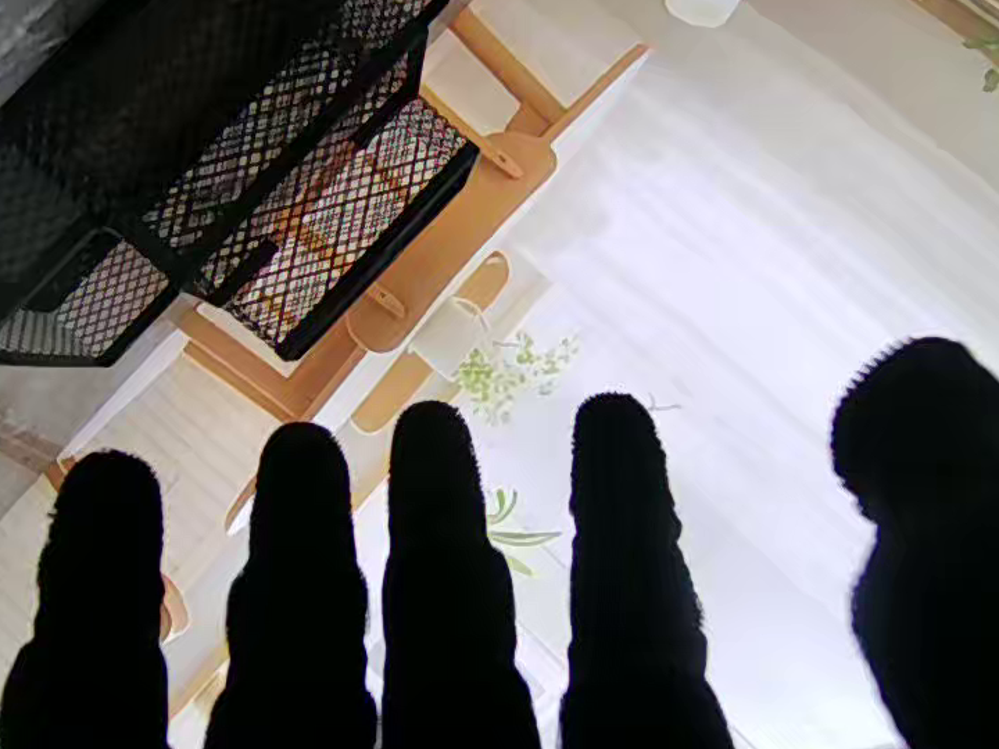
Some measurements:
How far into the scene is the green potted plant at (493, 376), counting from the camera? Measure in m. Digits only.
0.481
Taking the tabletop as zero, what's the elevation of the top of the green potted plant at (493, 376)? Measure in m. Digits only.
0.201
